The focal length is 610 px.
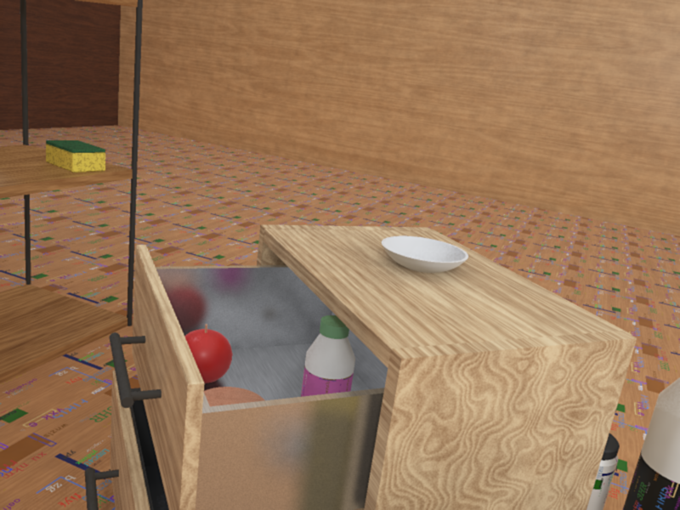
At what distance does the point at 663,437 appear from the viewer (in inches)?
28.11

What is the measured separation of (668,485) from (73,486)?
0.731 meters

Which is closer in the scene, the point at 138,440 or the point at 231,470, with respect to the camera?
the point at 231,470

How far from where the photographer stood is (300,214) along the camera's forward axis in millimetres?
2384

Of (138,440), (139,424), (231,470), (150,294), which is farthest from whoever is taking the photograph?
(139,424)

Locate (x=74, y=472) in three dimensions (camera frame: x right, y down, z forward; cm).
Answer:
(-35.5, 29.0, 82.1)

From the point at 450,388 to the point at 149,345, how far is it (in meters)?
0.310

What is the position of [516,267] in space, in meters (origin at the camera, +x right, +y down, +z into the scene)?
(0.592, 0.041, 2.062)

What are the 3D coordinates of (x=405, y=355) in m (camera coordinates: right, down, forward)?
(0.052, 0.080, 0.488)

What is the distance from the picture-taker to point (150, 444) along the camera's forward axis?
0.812 m

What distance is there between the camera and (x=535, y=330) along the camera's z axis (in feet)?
1.901

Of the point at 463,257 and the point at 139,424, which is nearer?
the point at 463,257

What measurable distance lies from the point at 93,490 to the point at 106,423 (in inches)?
11.53

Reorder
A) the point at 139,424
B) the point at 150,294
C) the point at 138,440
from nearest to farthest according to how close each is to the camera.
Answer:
the point at 150,294 < the point at 138,440 < the point at 139,424

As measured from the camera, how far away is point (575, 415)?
592 millimetres

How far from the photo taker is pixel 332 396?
50.7 centimetres

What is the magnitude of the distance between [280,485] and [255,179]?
2521 millimetres

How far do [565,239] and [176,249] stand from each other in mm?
1628

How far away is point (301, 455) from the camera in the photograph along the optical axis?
0.509 metres

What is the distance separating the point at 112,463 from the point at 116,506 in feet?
0.218

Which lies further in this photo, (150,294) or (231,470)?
(150,294)

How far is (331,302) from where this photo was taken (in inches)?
23.91

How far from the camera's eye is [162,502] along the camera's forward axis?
75.8 centimetres
